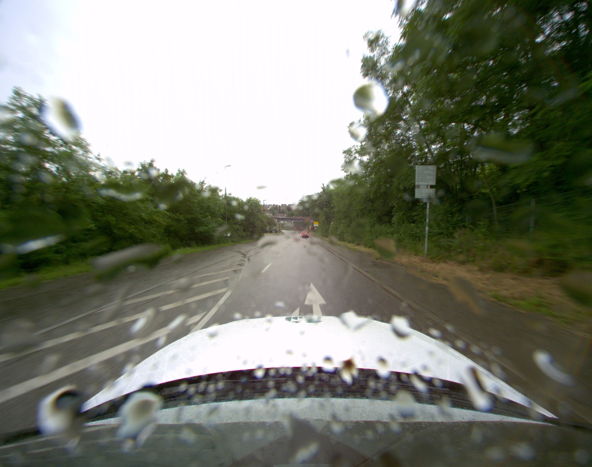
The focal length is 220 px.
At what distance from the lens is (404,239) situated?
39.1ft

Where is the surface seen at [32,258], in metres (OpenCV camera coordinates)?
(-10.89, 1.06, 9.00)

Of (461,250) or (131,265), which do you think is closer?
(461,250)

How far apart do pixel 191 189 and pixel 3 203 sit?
12.7 metres

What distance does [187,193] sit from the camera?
20905 mm

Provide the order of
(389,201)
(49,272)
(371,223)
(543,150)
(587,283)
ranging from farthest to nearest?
1. (371,223)
2. (389,201)
3. (49,272)
4. (543,150)
5. (587,283)

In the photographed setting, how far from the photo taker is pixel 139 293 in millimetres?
5621

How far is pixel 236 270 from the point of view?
888 centimetres

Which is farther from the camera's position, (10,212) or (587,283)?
(10,212)

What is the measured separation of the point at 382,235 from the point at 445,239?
499 centimetres

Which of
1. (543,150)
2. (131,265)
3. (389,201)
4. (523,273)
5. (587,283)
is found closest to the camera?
(587,283)

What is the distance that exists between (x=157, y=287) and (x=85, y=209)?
967cm

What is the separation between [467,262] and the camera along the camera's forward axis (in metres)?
7.43

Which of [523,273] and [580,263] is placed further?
[523,273]

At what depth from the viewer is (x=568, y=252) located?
4.45m

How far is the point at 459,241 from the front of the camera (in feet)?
24.8

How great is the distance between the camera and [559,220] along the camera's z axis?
4979 millimetres

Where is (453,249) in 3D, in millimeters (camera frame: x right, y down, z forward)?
(5609, 637, 8089)

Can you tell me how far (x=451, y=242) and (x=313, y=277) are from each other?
5.20 meters

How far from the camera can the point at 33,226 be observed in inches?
337

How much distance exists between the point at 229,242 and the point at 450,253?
2583cm

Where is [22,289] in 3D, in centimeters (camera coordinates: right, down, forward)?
(-770, 157, 614)

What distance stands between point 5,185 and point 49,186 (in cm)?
213
